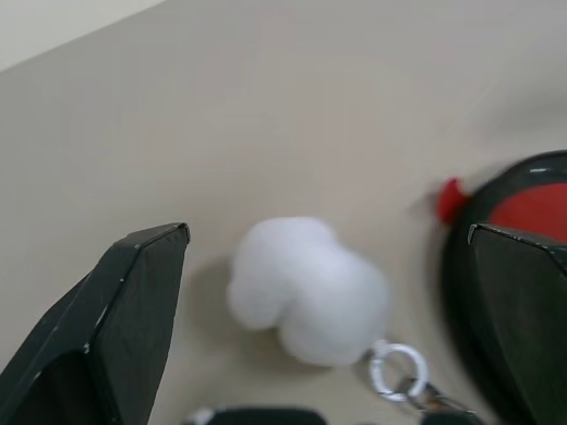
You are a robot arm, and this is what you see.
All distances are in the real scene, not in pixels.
Operator: Find the distance between pixel (541, 246) and pixel (340, 310).
Robot: It comes to 3.5 in.
Operator: Which one is deeper in the image, pixel (501, 247) or pixel (340, 310)?
Robot: Pixel (340, 310) sits farther back.
Operator: How much farther than pixel (541, 246) is pixel (477, 174) from the camera?
Robot: Depth difference is 6.7 in.
Operator: Judging from the image, how far is pixel (554, 156) from pixel (477, 174)?
Robot: approx 1.8 in
Operator: Depth to pixel (527, 318), please.
Robot: Around 3.1 in.
Operator: How far apart, point to point, are pixel (561, 266) and pixel (527, 318)?
Robot: roughly 0.5 in
